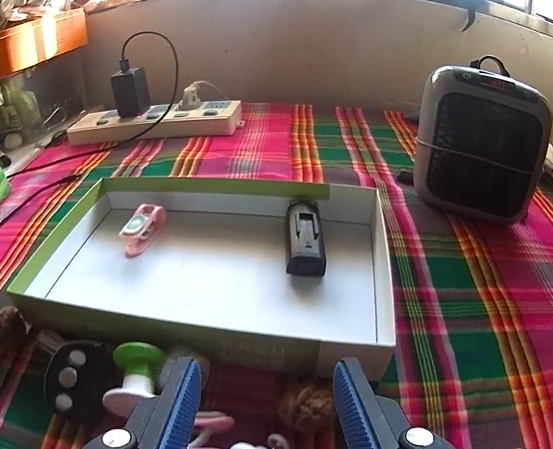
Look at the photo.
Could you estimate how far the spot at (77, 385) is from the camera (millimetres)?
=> 159
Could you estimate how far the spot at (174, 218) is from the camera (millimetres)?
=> 304
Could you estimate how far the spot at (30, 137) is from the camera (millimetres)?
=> 520
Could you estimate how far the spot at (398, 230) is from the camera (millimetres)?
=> 292
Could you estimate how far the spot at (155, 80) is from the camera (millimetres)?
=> 610
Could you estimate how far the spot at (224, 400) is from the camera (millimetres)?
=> 175
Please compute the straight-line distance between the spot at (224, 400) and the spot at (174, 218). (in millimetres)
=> 172
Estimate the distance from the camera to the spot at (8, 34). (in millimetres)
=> 391
